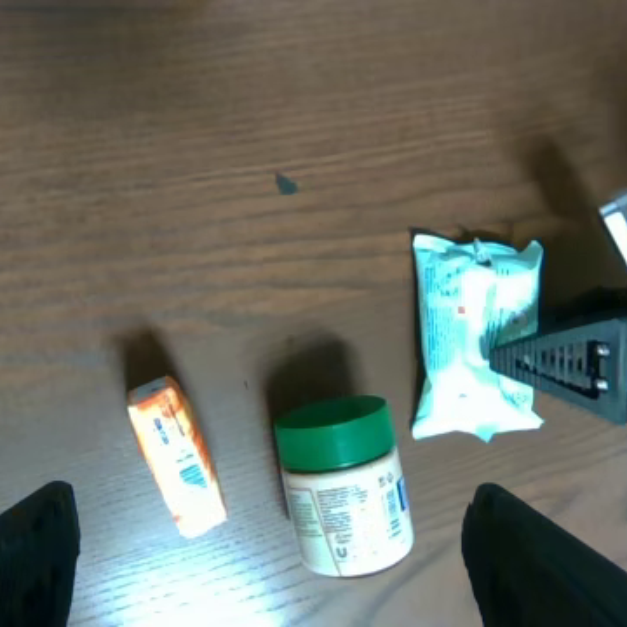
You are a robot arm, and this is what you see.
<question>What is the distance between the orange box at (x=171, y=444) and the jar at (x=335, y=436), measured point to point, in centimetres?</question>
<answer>about 8.3 cm</answer>
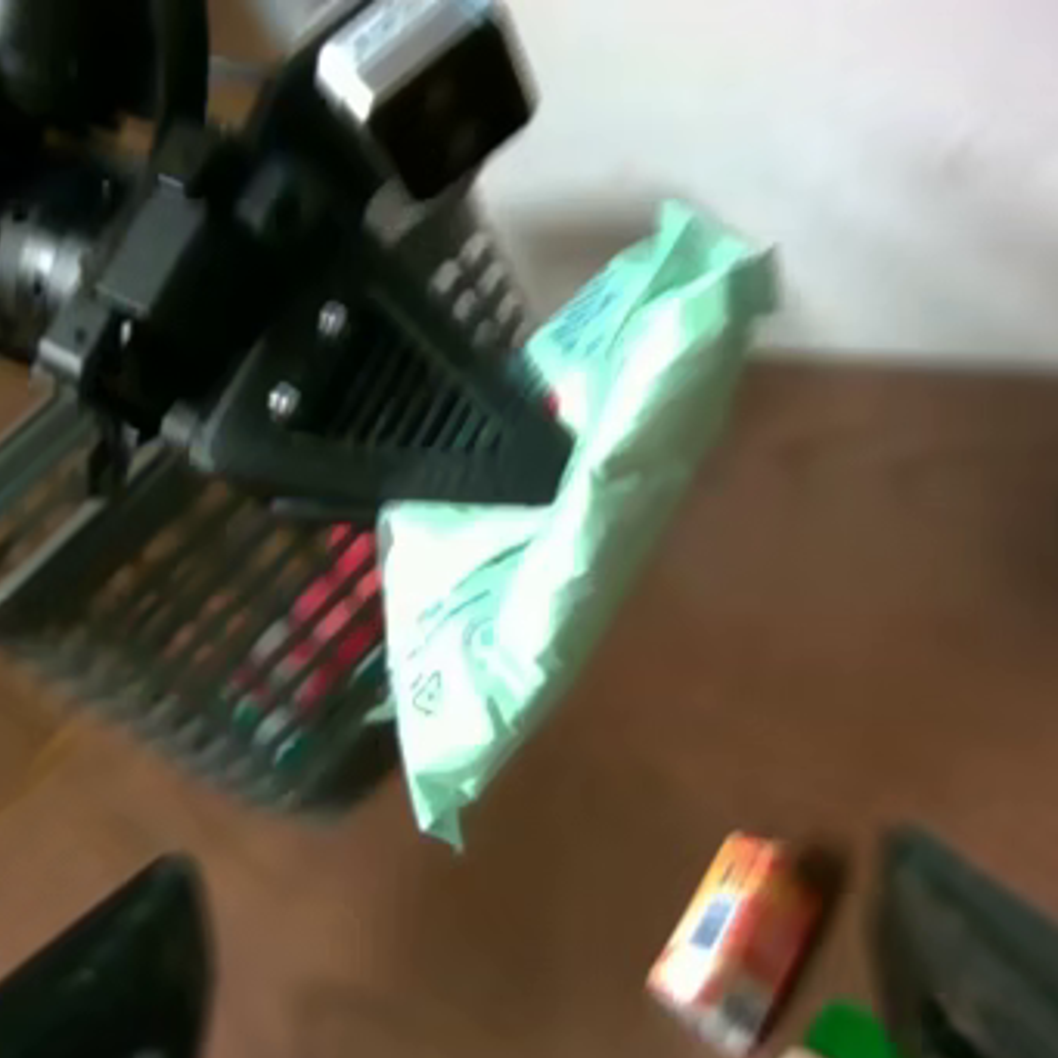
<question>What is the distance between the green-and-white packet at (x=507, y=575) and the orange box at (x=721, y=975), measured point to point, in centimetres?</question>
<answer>about 28.3 cm</answer>
